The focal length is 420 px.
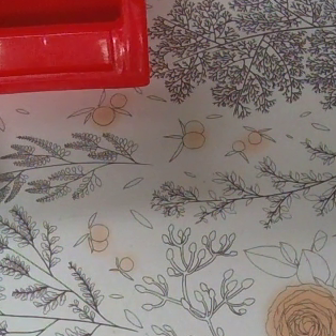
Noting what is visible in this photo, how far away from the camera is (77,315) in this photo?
19.3 cm

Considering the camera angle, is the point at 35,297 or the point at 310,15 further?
the point at 310,15

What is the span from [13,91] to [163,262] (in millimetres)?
106

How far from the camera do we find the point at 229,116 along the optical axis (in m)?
0.216

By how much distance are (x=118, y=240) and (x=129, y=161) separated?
1.56 inches

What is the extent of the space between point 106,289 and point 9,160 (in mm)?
83

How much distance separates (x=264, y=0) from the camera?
0.232m

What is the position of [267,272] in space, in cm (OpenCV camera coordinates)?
(4.7, 5.0, 19.8)

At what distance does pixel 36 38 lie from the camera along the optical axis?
0.583 ft

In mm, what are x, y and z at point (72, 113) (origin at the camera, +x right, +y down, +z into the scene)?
(-50, -28, 218)

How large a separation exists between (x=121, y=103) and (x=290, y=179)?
93mm

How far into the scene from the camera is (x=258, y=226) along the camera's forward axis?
0.203 metres

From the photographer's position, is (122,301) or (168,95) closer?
(122,301)

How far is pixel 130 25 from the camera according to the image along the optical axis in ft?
0.570

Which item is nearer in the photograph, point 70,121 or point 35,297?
point 35,297

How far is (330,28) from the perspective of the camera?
22.7cm

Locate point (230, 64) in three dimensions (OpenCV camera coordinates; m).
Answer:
(0.032, -0.053, 0.223)

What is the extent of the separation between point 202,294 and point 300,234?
0.055 metres

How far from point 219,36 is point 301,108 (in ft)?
0.187

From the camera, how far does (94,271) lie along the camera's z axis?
0.198 metres

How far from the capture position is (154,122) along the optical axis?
8.51 inches
